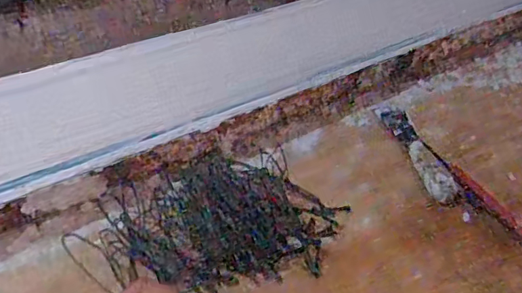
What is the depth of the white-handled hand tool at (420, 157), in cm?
62.9
